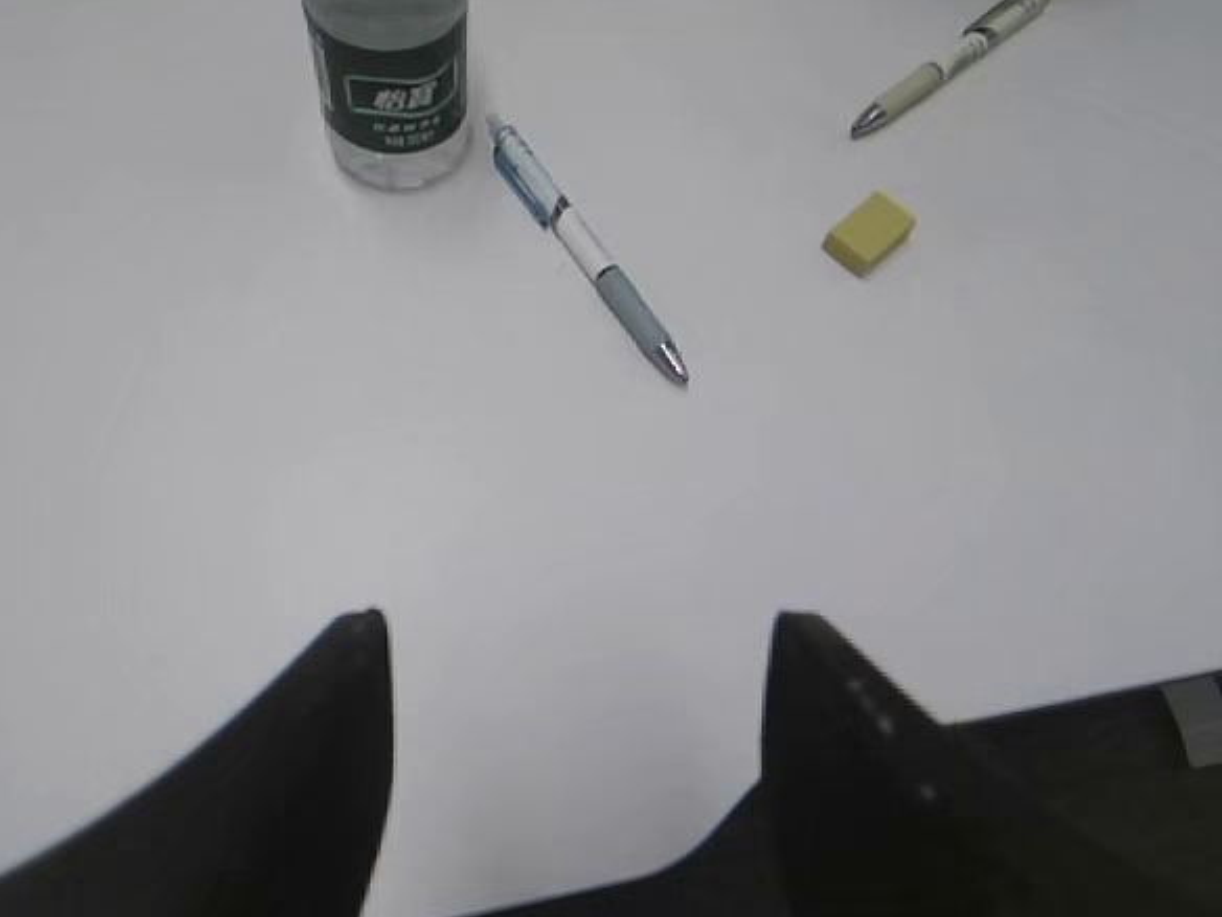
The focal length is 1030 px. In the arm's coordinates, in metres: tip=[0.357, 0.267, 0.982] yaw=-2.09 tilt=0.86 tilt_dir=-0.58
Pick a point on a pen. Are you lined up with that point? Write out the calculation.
Pen: pixel (522, 170)
Going straight down, the gripper lands at: (507, 865)
Error right in the picture ≈ -0.003 m
Error up in the picture ≈ 0.261 m
Picture right, in the arm's axes = (cos(yaw), sin(yaw)) = (cos(-2.09), sin(-2.09)) = (-0.496, -0.868)
Picture up, in the arm's axes = (-sin(yaw), cos(yaw)) = (0.868, -0.496)
Move = error right × picture right + error up × picture up = -0.003 × (-0.496, -0.868) + 0.261 × (0.868, -0.496) = (0.228, -0.127) m
Goal = tip + move = (0.357, 0.267) + (0.228, -0.127) = (0.585, 0.140) m
Distance to move = √(0.228² + (-0.127)²) = 0.261 m
Lined up (within 0.02 m)? 0.261 ≥ 0.02, so no
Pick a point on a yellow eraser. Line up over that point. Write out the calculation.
Yellow eraser: pixel (879, 222)
Going straight down, the gripper lands at: (507, 865)
Error right in the picture ≈ 0.143 m
Error up in the picture ≈ 0.241 m
Picture right, in the arm's axes = (cos(yaw), sin(yaw)) = (cos(-2.09), sin(-2.09)) = (-0.496, -0.868)
Picture up, in the arm's axes = (-sin(yaw), cos(yaw)) = (0.868, -0.496)
Move = error right × picture right + error up × picture up = 0.143 × (-0.496, -0.868) + 0.241 × (0.868, -0.496) = (0.138, -0.244) m
Goal = tip + move = (0.357, 0.267) + (0.138, -0.244) = (0.495, 0.023) m
Distance to move = √(0.138² + (-0.244)²) = 0.280 m
Lined up already (within 0.02 m)? 0.280 ≥ 0.02, so no
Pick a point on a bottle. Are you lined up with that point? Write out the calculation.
Bottle: pixel (388, 7)
Going straight down, the gripper lands at: (507, 865)
Error right in the picture ≈ -0.050 m
Error up in the picture ≈ 0.248 m
Picture right, in the arm's axes = (cos(yaw), sin(yaw)) = (cos(-2.09), sin(-2.09)) = (-0.496, -0.868)
Picture up, in the arm's axes = (-sin(yaw), cos(yaw)) = (0.868, -0.496)
Move = error right × picture right + error up × picture up = -0.050 × (-0.496, -0.868) + 0.248 × (0.868, -0.496) = (0.240, -0.080) m
Goal = tip + move = (0.357, 0.267) + (0.240, -0.080) = (0.597, 0.187) m
Distance to move = √(0.240² + (-0.080)²) = 0.253 m
Lined up (within 0.02 m)? 0.253 ≥ 0.02, so no
